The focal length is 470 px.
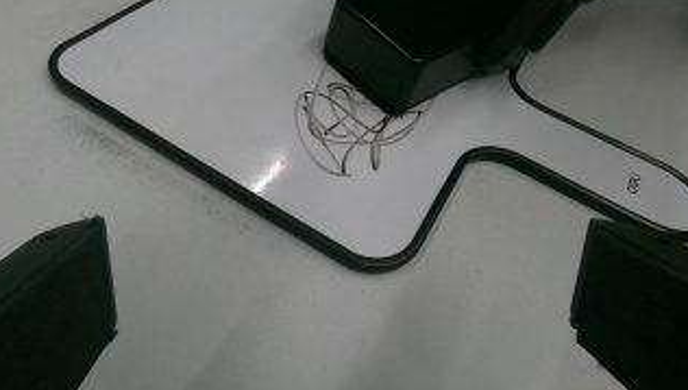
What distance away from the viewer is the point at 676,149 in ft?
0.75

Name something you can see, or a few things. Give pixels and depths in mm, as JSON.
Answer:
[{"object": "board", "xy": [188, 59], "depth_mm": 193}]

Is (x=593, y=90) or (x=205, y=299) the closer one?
(x=205, y=299)

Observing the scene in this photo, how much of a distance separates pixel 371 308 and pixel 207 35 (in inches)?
5.49

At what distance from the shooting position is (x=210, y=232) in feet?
0.49

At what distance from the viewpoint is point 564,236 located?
0.18m

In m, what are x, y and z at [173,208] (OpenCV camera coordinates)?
(-0.057, 0.004, 0.153)

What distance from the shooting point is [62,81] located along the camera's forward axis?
0.561 feet

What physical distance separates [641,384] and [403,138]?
4.89 inches

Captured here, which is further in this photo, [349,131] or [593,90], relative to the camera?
[593,90]

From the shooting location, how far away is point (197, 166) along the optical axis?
160 mm

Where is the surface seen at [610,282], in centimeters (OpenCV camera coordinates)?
(4.6, 1.5, 8.6)

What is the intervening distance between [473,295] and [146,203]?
11.1 cm

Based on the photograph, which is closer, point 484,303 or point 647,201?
point 484,303

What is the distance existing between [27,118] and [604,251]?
0.18 metres

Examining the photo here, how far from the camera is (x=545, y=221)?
0.18 meters

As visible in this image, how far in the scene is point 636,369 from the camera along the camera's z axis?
81 mm

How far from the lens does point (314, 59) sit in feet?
0.69
